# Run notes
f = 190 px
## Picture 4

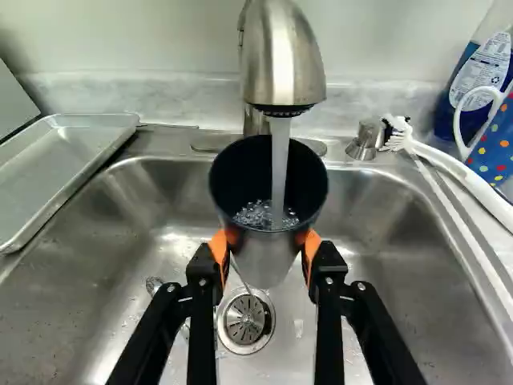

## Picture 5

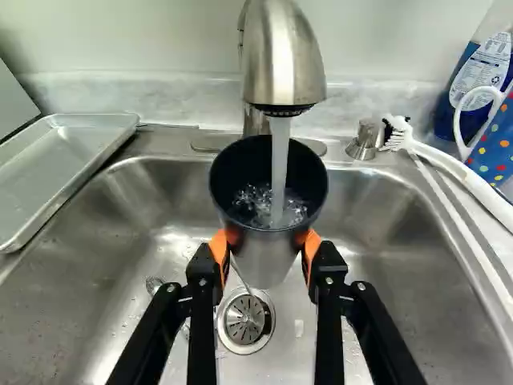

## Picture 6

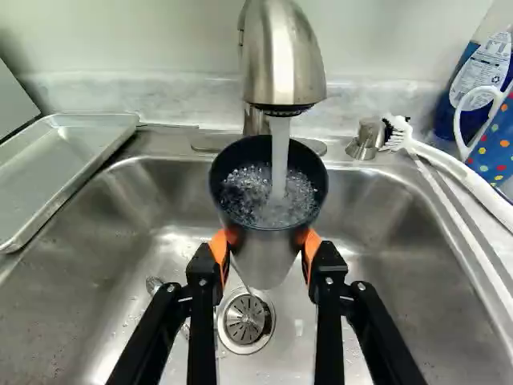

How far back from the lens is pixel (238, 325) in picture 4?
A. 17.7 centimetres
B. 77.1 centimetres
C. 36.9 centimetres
C
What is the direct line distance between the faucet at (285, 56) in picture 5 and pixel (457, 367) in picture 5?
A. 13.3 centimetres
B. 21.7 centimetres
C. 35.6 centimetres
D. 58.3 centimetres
C
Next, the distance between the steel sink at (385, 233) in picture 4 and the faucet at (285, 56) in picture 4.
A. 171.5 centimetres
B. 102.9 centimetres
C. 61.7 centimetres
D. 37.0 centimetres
D
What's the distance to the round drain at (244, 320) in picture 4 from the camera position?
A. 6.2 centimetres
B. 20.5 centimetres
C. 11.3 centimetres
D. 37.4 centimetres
D
